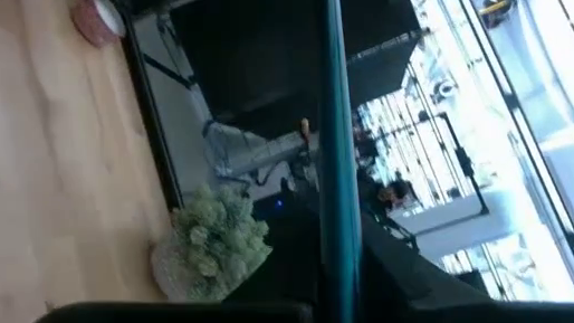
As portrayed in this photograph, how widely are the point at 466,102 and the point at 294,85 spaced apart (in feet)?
5.213

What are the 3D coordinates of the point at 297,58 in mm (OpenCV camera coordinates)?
(77, -730, 2583)

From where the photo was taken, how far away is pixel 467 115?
3.119 meters

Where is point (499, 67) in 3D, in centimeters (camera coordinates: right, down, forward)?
(182.4, -80.4, 305.1)

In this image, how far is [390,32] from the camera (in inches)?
95.84

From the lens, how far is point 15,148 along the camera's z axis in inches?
13.00

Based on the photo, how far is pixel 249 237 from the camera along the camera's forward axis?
0.439 metres

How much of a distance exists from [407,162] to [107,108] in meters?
2.995

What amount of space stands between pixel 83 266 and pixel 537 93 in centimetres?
361.0

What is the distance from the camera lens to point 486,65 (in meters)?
3.078

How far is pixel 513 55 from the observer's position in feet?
10.049

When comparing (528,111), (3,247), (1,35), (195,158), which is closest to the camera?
(3,247)

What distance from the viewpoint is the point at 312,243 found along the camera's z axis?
0.081 meters

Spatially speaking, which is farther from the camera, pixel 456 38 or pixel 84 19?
pixel 456 38

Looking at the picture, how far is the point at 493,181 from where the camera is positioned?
10.213 feet

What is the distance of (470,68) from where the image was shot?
10.187 feet

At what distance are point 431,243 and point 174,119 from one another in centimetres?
240.0

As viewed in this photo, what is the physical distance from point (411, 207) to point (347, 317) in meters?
3.344

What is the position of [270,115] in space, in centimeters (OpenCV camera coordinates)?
(-12.3, -35.2, 280.4)

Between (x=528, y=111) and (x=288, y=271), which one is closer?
(x=288, y=271)

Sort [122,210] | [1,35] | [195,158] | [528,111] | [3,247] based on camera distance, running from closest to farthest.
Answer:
1. [3,247]
2. [1,35]
3. [122,210]
4. [195,158]
5. [528,111]

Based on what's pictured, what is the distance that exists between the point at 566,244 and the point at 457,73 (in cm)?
173.3

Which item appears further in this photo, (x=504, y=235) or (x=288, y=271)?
(x=504, y=235)
